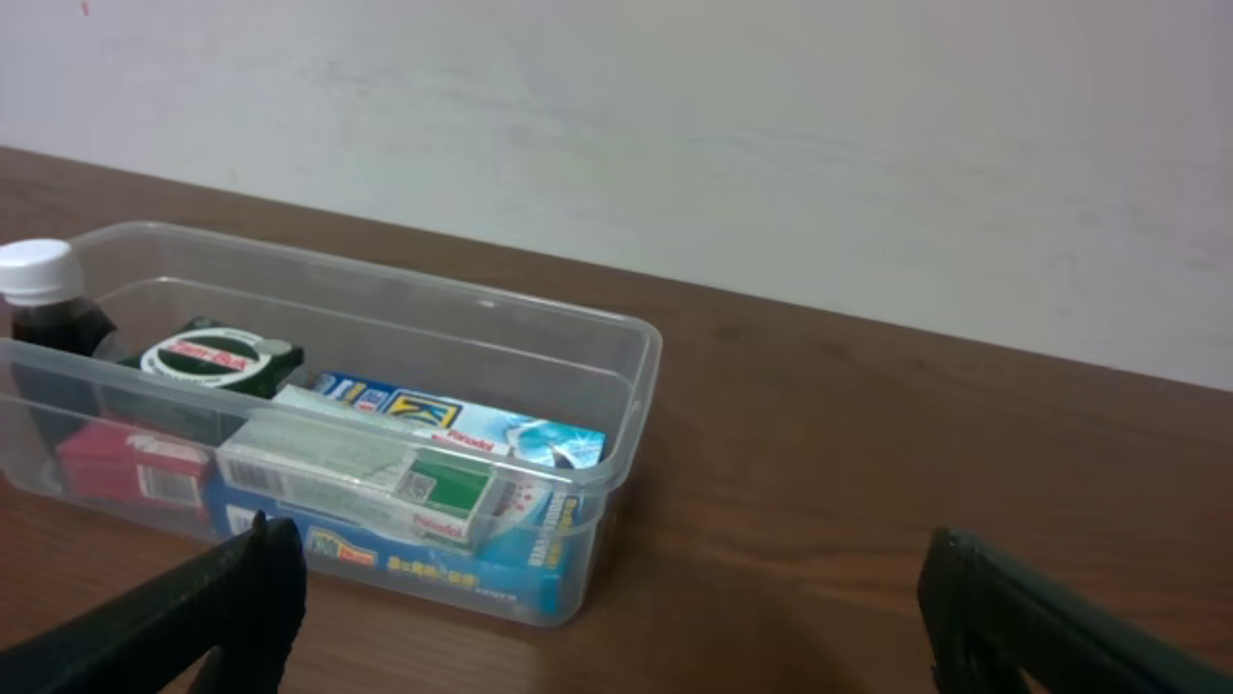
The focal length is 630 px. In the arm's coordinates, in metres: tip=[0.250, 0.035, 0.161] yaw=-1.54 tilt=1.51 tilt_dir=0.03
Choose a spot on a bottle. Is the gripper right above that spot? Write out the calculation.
Bottle: pixel (39, 290)
Going straight down, the gripper lands: below the picture
Error right in the picture ~ -0.253 m
Error up in the picture ~ 0.187 m
Picture right, in the arm's axes = (cos(yaw), sin(yaw)) = (cos(-1.54), sin(-1.54)) = (0.031, -1.000)
Picture up, in the arm's axes = (-sin(yaw), cos(yaw)) = (1.000, 0.031)
Move = error right * picture right + error up * picture up = -0.253 * (0.031, -1.000) + 0.187 * (1.000, 0.031) = (0.179, 0.259) m
Target = tip + move = (0.250, 0.035) + (0.179, 0.259) = (0.429, 0.294) m
Distance to move = sqrt(0.179**2 + 0.259**2) = 0.315 m
Lined up (within 0.02 m)? 0.315 >= 0.02, so no
